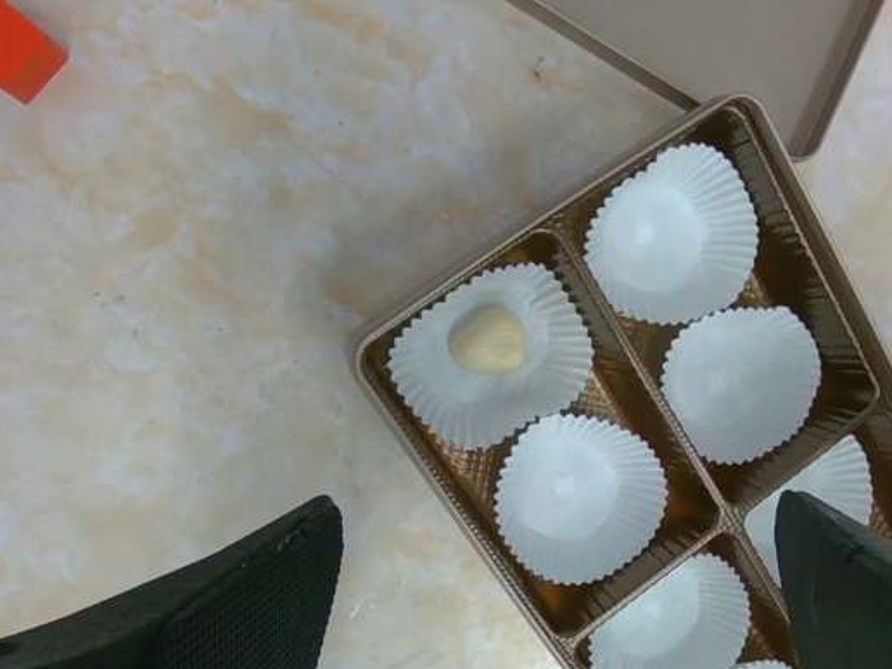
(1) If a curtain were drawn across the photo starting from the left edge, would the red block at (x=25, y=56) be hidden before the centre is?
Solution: Yes
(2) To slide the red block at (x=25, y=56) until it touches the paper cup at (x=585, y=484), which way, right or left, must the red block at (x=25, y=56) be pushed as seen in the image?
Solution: Right
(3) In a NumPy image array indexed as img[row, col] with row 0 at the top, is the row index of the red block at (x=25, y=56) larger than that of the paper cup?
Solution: No
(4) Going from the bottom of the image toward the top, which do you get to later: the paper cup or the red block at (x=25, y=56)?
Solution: The red block
